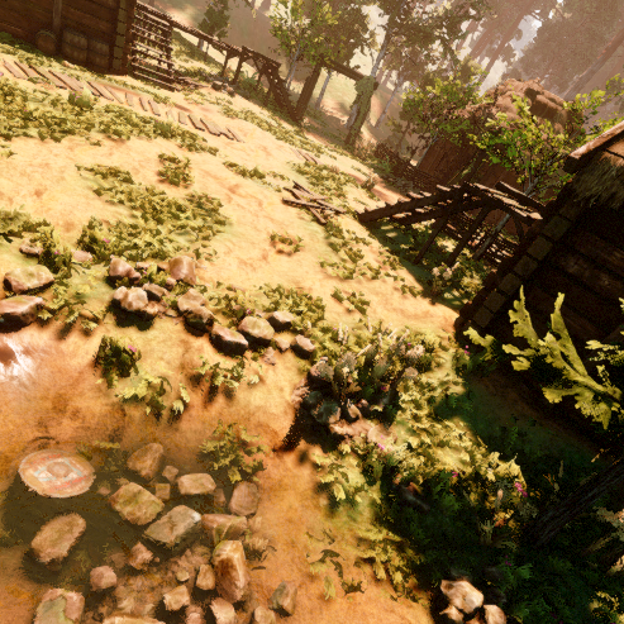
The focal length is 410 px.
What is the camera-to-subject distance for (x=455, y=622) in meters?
4.29

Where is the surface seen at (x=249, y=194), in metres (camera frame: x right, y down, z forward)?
(-1.59, -2.94, 10.32)

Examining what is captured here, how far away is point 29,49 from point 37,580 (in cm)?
1529

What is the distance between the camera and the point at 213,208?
9.10m

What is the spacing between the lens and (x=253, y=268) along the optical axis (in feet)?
26.5

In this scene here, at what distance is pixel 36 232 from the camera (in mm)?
6127

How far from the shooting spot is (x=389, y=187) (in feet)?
63.0

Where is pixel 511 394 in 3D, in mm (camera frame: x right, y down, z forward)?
(3491, 1470, 7347)

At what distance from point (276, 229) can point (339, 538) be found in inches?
263

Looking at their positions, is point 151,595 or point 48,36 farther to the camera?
point 48,36

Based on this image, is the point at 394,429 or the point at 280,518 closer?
the point at 280,518

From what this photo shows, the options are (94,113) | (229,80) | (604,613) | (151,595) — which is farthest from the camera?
(229,80)

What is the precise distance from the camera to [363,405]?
6214mm

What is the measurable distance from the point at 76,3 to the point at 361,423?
1642cm

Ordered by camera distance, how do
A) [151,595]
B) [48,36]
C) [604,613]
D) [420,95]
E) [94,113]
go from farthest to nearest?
[420,95], [48,36], [94,113], [604,613], [151,595]

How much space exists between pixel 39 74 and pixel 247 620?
1375 cm

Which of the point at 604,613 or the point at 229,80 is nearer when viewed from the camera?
the point at 604,613

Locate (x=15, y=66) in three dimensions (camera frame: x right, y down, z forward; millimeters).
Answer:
(-7949, -6552, 10696)

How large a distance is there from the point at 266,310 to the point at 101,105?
27.7 feet

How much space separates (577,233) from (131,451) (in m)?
7.58

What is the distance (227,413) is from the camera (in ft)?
18.7

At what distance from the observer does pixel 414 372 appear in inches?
238

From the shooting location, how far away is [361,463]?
224 inches
